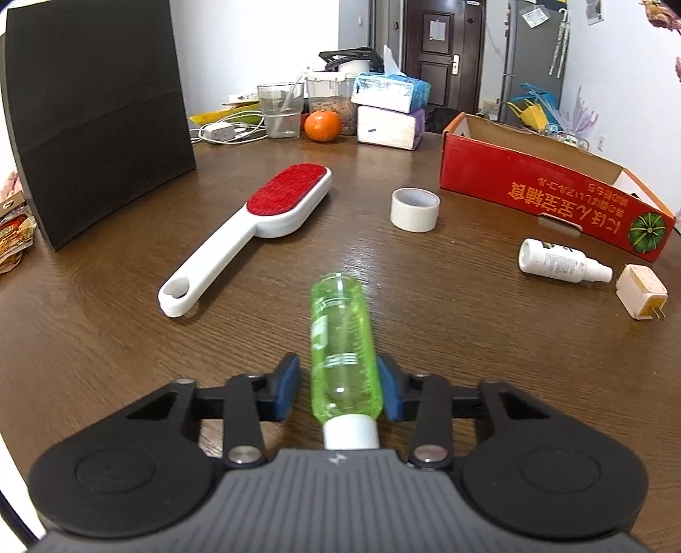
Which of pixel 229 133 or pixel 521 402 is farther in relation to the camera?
pixel 229 133

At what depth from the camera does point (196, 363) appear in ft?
0.565

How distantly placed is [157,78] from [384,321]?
1.404 feet

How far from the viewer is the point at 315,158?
17.61 inches

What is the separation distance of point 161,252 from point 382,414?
24.0cm

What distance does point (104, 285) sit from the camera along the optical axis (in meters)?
0.226

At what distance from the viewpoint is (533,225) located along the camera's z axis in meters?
0.308

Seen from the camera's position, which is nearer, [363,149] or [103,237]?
[103,237]

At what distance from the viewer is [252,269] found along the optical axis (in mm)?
241

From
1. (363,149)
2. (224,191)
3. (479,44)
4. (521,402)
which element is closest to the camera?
(521,402)

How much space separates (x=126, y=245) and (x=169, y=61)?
0.276 metres

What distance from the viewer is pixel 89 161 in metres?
0.278

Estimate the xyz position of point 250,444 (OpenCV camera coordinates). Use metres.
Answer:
(-0.020, 0.036, 0.063)

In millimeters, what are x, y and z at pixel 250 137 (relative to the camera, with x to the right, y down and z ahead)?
(-176, -292, 571)

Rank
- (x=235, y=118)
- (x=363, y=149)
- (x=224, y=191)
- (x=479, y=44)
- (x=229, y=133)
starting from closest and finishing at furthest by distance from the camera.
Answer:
(x=224, y=191) → (x=363, y=149) → (x=229, y=133) → (x=235, y=118) → (x=479, y=44)

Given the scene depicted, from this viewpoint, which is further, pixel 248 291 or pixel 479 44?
pixel 479 44

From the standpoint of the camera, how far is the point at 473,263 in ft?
0.822

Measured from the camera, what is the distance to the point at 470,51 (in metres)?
3.287

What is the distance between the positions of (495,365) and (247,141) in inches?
21.70

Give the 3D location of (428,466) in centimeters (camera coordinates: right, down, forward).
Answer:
(1.9, 3.8, 5.7)

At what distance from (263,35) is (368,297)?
3.200 m

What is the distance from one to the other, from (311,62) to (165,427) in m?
3.025

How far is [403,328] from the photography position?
0.646 ft
